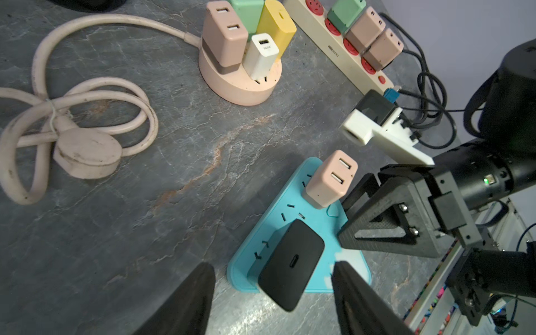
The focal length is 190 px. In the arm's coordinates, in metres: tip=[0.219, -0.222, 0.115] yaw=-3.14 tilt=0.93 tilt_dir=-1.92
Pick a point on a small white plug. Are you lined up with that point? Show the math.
Small white plug: at (263, 51)
Spot straight below the gripper: (233, 261)
Gap right in the picture ≈ 0.007 m
Gap up in the picture ≈ 0.184 m
Picture right, in the arm's axes = (cos(yaw), sin(yaw)) = (cos(-3.14), sin(-3.14)) = (-1.000, -0.002)
Picture up, in the arm's axes = (-sin(yaw), cos(yaw)) = (0.002, -1.000)
Move = gap right × picture right + gap up × picture up = 0.007 × (-1.000, -0.002) + 0.184 × (0.002, -1.000) = (-0.007, -0.184) m
Goal = tip + move = (0.219, -0.222) + (-0.007, -0.184) = (0.212, -0.406) m
Distance to move = √((-0.007)² + (-0.184)²) = 0.184 m
Lined up (within 0.02 m)? 0.184 ≥ 0.02, so no
